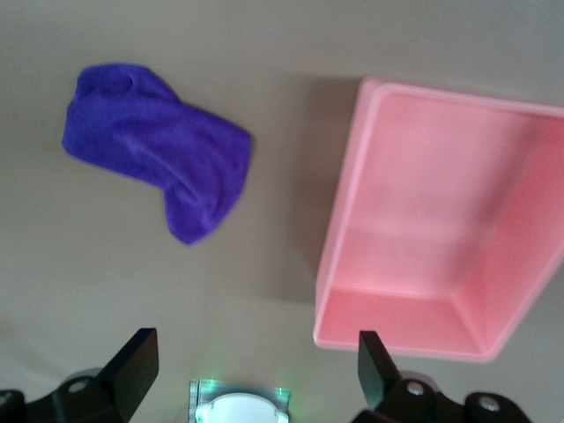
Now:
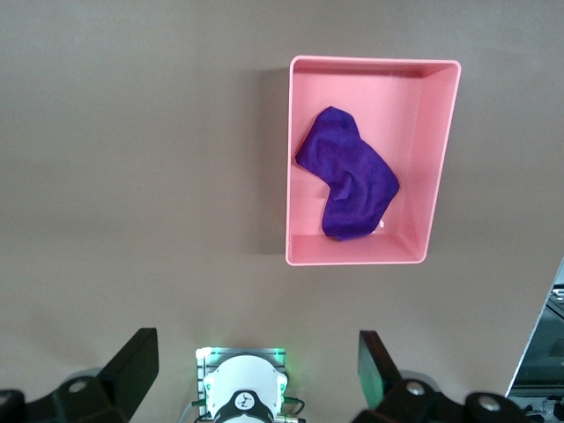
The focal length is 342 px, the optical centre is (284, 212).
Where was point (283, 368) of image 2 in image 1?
[286, 409]
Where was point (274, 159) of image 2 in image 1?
[316, 196]
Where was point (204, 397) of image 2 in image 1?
[194, 419]
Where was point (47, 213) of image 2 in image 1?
[10, 224]
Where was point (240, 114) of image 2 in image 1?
[278, 132]
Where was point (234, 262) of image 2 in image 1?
[245, 303]
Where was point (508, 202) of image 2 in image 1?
out of view
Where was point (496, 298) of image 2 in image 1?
[552, 375]
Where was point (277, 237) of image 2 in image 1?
[302, 284]
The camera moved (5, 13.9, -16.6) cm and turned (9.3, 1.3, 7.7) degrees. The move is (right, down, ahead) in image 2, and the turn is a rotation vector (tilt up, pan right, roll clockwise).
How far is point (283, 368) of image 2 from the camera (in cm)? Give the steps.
Same point in image 1: (286, 409)
Lens distortion: small
Corrected for the turn = (286, 409) rotated by (-9.3, -1.3, -7.7) degrees = (312, 489)
Disparity in y = 489 − 368 = 121 px
Pixels from centre = 489 − 212 = 277 px
Depth = (focal length × move down − pixels from centre × move ahead) / disparity = (342 × 13.9 − 277 × (-16.6)) / 121 = (4753.8 − (-4598.2)) / 121 = 9352 / 121 = 77.3 cm
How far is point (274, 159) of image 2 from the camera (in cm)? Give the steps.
Same point in image 1: (316, 196)
Lens distortion: small
Corrected for the turn = (316, 196) rotated by (-9.3, -1.3, -7.7) degrees = (310, 248)
Disparity in y = 248 − 159 = 89 px
Pixels from centre = 248 − 212 = 36 px
Depth = (focal length × move down − pixels from centre × move ahead) / disparity = (342 × 13.9 − 36 × (-16.6)) / 89 = (4753.8 − (-597.6)) / 89 = 5351.4 / 89 = 60.1 cm
